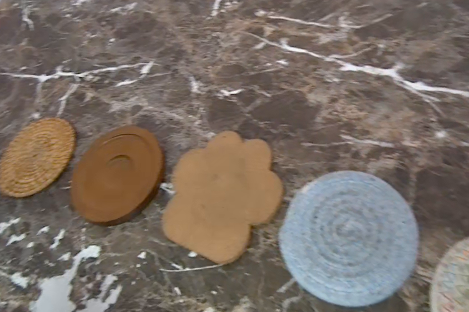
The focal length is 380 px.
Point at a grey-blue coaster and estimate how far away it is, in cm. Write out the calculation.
Pixel: (349, 230)
Edge pixels: (327, 301), (374, 176)
Span in the image = √((374 − 327)² + (301 − 176)²) = 134 px
Real span ≈ 10.6 cm
Depth = focal length × real span / span in the image = 380 × 10.6 / 134 = 30.1 cm
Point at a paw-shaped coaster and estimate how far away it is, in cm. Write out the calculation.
Pixel: (227, 186)
Edge pixels: (194, 251), (250, 140)
Span in the image = √((250 − 194)² + (251 − 140)²) = 124 px
Real span ≈ 11.5 cm
Depth = focal length × real span / span in the image = 380 × 11.5 / 124 = 35.2 cm
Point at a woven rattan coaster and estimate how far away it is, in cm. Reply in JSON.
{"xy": [38, 154], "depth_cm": 46.7}
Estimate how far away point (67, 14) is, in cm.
63.5
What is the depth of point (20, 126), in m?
0.515
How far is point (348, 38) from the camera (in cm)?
42.5
